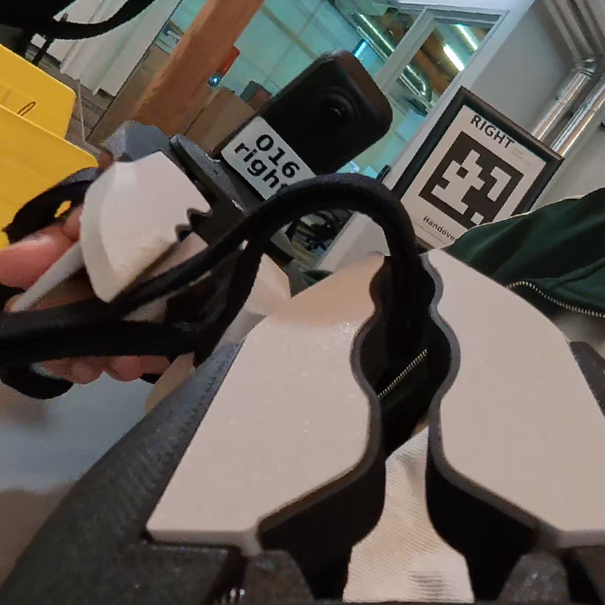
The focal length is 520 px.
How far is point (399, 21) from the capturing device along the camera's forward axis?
4.693 metres

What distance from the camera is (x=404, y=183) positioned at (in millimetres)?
980

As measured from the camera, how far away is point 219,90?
4.283m

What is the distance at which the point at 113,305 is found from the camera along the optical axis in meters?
0.136

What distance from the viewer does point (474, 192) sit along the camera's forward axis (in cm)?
95.6

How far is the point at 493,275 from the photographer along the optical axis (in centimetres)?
38.3

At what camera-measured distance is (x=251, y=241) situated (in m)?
0.141

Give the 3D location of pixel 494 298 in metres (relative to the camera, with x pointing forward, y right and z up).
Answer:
(0.099, 0.040, 0.001)

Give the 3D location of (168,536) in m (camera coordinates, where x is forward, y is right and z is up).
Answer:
(0.070, -0.015, -0.029)

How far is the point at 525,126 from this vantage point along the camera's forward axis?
3.131m

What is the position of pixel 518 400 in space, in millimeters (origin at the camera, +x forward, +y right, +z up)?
(77, 35, -16)

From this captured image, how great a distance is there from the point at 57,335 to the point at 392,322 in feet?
0.254

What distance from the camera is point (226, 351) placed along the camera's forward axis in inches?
3.86
